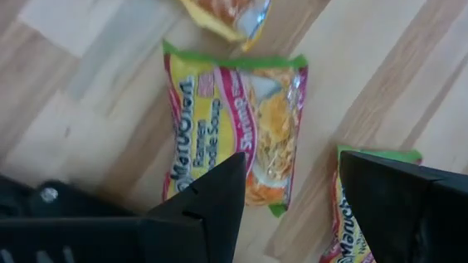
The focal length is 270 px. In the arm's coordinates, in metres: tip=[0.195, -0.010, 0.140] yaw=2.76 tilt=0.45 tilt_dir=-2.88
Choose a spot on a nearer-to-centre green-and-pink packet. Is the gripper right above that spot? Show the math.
Nearer-to-centre green-and-pink packet: at (236, 132)
Going straight down, the gripper lands at: (236, 133)
Error right in the picture ≈ 0.000 m
Error up in the picture ≈ 0.001 m
Picture right, in the arm's axes = (cos(yaw), sin(yaw)) = (cos(2.76), sin(2.76)) = (-0.928, 0.372)
Picture up, in the arm's axes = (-sin(yaw), cos(yaw)) = (-0.372, -0.928)
Move = error right × picture right + error up × picture up = 0.000 × (-0.928, 0.372) + 0.001 × (-0.372, -0.928) = (0.000, -0.001) m
Goal = tip + move = (0.195, -0.010) + (0.000, -0.001) = (0.195, -0.011) m
Length of the move = √(0.000² + (-0.001)²) = 0.001 m
Lined up (within 0.02 m)? 0.001 < 0.02, so yes
